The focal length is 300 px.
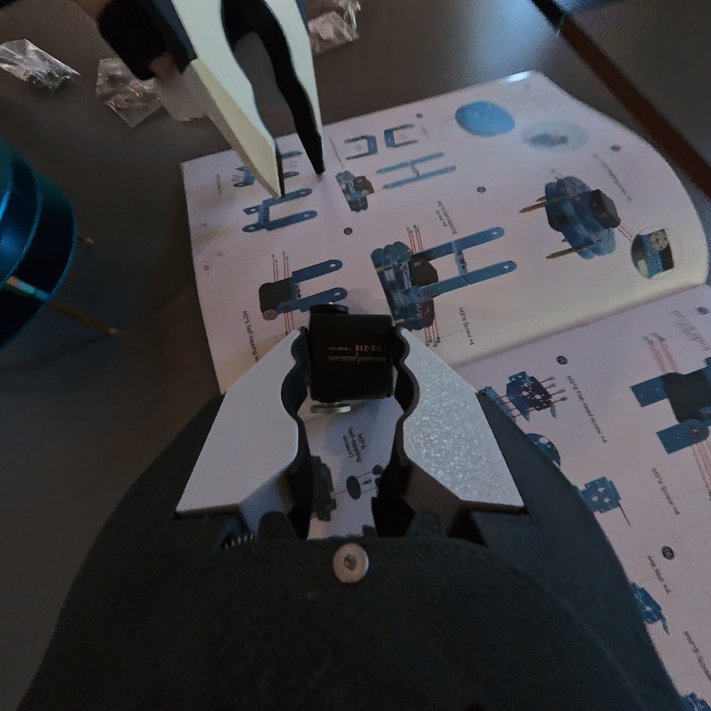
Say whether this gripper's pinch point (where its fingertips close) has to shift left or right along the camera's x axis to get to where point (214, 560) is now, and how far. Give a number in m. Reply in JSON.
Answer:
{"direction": "left", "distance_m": 0.022}

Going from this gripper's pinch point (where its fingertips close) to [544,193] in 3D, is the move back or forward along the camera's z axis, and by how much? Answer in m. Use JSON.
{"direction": "forward", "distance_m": 0.037}

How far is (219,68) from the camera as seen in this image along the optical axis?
0.13 meters

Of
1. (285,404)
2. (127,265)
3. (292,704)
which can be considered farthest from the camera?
(127,265)

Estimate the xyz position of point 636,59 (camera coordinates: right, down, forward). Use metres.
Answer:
(0.224, -0.236, 0.238)

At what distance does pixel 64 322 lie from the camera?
178mm

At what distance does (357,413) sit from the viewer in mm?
156

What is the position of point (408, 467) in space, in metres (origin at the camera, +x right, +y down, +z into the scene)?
(0.013, 0.027, 0.071)

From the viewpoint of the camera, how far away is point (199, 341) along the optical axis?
0.17 m

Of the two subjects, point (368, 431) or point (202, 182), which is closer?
point (368, 431)

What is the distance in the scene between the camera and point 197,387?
6.47 inches

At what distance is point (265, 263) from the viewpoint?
7.35 inches

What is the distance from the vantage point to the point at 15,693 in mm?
126

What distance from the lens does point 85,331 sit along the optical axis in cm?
17.6

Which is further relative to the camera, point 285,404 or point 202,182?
point 202,182

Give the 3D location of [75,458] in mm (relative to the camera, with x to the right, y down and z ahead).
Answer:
(-145, 53, 154)

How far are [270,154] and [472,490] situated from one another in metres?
0.18

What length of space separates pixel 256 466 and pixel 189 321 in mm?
138

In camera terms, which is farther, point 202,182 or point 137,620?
point 202,182

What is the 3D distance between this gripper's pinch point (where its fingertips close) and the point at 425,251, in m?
0.07

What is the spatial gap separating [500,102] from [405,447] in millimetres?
278

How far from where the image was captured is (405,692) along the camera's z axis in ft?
0.12

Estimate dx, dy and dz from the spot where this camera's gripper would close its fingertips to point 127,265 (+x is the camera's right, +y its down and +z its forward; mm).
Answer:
(-143, -44, 36)

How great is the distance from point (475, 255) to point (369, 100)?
15.9 centimetres

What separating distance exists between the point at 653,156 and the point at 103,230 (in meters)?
0.35

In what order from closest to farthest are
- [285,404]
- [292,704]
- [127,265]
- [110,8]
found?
[292,704], [285,404], [110,8], [127,265]

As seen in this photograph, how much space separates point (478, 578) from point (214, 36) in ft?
0.69
